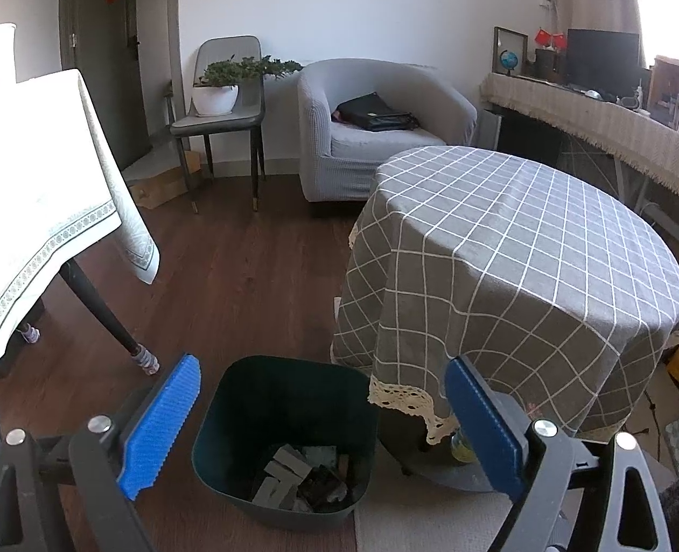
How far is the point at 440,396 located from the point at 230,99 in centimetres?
146.4

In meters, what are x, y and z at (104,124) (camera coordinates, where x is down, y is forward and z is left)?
(-1.085, 1.744, 1.675)

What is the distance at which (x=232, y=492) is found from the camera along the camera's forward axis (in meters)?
0.444

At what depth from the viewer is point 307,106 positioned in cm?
105.0

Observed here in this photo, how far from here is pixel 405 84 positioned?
1390 millimetres

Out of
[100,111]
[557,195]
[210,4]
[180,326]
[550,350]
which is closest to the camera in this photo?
[550,350]

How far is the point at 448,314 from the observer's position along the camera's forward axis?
28.3 centimetres

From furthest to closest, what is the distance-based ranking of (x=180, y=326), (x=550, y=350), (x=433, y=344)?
1. (x=180, y=326)
2. (x=433, y=344)
3. (x=550, y=350)

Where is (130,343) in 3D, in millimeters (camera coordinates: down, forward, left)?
(164, 656, 488)

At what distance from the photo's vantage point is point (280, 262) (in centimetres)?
113.7

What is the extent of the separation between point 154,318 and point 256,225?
0.606 metres

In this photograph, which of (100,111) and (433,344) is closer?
(433,344)

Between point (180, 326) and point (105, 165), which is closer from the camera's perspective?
point (105, 165)

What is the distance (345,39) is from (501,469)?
1.847 m

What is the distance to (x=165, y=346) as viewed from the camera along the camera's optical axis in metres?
0.812

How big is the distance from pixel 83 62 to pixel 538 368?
261.9 cm

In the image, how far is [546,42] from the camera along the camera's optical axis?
1307mm

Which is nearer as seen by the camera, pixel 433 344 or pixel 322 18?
pixel 433 344

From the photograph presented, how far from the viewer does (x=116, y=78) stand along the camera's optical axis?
5.683 feet

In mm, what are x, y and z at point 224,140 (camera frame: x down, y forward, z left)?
(-762, 1669, 641)

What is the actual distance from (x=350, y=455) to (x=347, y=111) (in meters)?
1.364

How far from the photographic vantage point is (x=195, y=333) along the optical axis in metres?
0.859

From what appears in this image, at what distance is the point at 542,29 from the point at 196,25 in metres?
2.013
